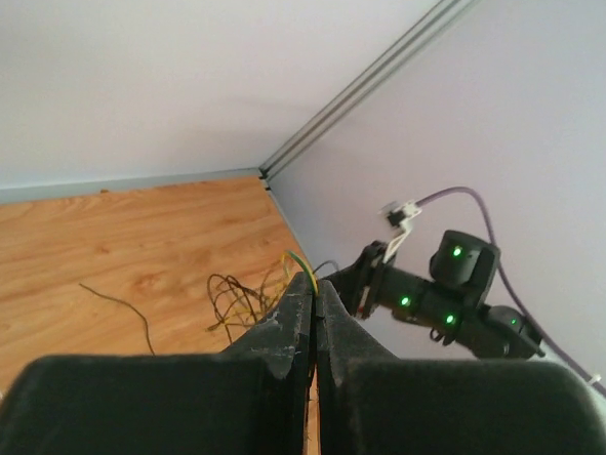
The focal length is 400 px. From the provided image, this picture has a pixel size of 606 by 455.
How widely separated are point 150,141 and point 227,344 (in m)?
0.327

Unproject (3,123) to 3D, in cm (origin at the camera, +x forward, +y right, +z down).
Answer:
(42.2, -31.2, -10.8)

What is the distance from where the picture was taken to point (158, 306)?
0.568 metres

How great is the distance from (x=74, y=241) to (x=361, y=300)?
38.7cm

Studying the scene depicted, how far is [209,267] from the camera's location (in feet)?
2.193

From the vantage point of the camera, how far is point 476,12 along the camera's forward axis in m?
0.668

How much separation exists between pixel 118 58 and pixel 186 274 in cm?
32.3

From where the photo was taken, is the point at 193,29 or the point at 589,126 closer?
the point at 193,29

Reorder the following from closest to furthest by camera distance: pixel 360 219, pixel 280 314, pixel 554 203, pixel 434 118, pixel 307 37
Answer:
pixel 280 314 < pixel 307 37 < pixel 554 203 < pixel 434 118 < pixel 360 219

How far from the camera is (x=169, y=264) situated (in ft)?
2.025

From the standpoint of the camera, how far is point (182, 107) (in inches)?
22.23

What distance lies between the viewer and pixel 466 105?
70.3cm

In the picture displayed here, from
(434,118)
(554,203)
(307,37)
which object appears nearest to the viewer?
(307,37)

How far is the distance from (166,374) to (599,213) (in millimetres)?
756

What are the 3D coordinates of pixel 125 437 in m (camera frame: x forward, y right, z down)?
(0.030, -0.013, 0.016)

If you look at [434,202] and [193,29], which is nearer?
[193,29]

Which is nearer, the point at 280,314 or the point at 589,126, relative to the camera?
the point at 280,314

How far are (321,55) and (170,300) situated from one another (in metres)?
0.443

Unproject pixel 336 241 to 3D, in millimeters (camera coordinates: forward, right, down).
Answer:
(899, 76, 31)

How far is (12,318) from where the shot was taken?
44.1 cm

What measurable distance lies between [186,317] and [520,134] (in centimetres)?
61.4

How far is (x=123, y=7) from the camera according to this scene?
375mm

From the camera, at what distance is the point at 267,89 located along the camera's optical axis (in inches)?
25.44
